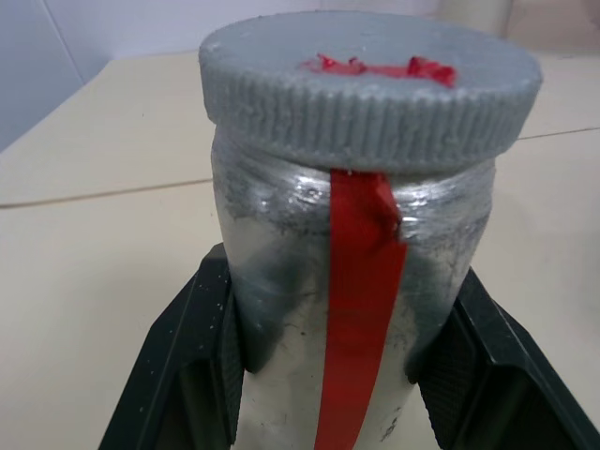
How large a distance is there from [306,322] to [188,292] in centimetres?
2.3

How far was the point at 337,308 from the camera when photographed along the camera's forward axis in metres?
0.057

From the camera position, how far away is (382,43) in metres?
0.063

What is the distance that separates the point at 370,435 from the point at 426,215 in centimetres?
5.3

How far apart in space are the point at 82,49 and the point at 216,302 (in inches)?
28.51

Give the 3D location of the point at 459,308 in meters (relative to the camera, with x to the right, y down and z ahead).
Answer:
(0.028, 0.015, 0.065)

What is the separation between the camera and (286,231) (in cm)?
5.4

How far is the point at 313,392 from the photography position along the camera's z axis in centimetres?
6.8

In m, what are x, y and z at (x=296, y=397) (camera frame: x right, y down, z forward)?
(-0.001, 0.033, 0.071)

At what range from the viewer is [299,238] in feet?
0.176

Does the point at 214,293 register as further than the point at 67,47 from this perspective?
No

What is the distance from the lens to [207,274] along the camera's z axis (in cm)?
7.1

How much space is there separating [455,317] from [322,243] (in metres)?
0.029

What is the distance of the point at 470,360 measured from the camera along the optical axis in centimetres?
5.9

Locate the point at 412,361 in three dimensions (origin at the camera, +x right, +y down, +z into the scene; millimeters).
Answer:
(20, 24, 66)

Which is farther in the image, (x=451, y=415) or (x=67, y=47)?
(x=67, y=47)

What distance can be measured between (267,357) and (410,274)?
3.1cm

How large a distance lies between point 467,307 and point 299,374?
32 millimetres

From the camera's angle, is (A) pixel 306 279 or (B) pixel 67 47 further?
(B) pixel 67 47

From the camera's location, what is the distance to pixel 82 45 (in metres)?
0.611

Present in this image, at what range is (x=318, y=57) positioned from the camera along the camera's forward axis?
0.182ft
